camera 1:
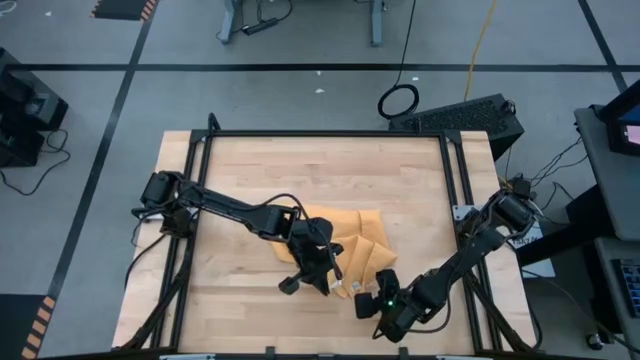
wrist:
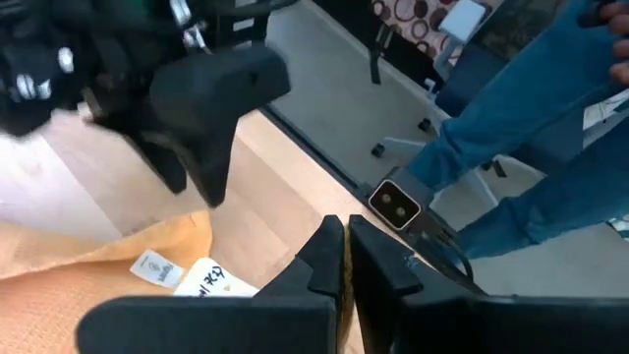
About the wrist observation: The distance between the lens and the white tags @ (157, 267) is 0.231 metres.
